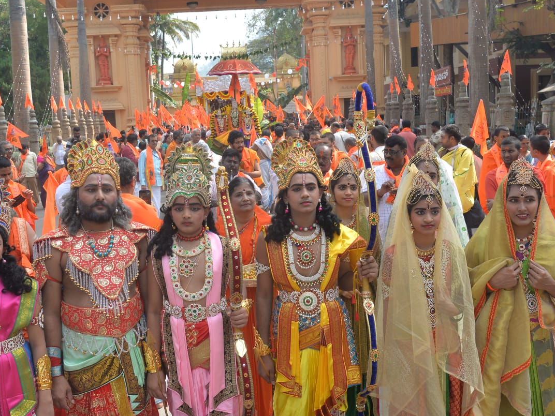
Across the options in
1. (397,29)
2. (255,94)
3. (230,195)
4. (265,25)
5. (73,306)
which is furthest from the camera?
(265,25)

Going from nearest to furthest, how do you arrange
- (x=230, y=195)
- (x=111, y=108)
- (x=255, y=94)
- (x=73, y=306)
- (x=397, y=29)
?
(x=73, y=306) → (x=230, y=195) → (x=255, y=94) → (x=397, y=29) → (x=111, y=108)

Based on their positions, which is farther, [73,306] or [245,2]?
[245,2]

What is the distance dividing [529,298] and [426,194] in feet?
2.43

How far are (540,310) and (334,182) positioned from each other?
4.65 feet

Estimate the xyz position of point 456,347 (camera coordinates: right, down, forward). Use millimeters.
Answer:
(889, 692, 3255)

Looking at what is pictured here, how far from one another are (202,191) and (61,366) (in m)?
1.09

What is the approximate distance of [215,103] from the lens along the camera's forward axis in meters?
16.4

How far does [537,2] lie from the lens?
20203mm

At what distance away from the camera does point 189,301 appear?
3.28 m

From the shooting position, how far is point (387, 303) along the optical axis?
11.2 feet

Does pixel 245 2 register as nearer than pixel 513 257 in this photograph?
No

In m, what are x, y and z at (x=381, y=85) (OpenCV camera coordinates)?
(5.34, -6.27, 33.42)

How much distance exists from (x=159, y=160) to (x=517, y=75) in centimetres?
2101

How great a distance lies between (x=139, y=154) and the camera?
43.0ft

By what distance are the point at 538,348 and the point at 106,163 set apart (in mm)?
2396

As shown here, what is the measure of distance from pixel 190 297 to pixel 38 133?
612 inches

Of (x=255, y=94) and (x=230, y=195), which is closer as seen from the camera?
(x=230, y=195)

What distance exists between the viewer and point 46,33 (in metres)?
37.7

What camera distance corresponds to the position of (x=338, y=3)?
32.6 m

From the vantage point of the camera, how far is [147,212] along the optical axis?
4969 mm

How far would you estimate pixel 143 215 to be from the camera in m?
4.91

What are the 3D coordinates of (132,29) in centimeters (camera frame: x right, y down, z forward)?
(-728, -899, 3245)
